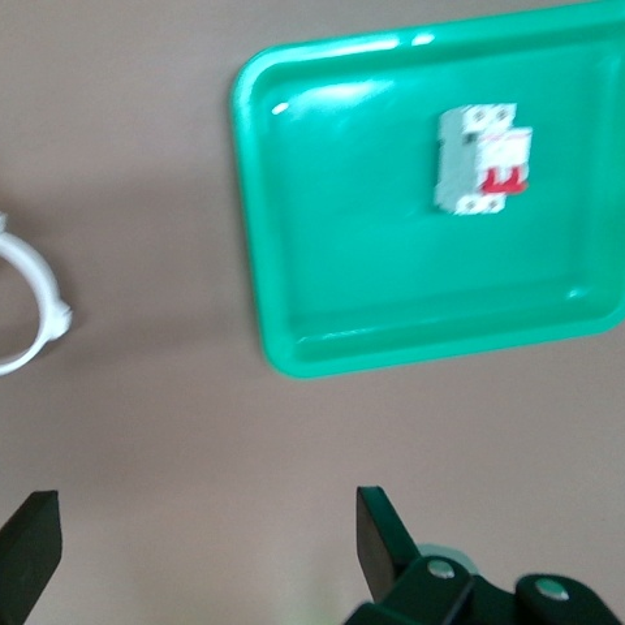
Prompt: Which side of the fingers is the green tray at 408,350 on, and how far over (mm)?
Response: 160 mm right

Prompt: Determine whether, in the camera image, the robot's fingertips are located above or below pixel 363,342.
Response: below

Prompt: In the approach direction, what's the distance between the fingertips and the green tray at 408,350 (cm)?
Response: 28.0 cm

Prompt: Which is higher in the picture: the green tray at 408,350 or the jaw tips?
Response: the green tray at 408,350

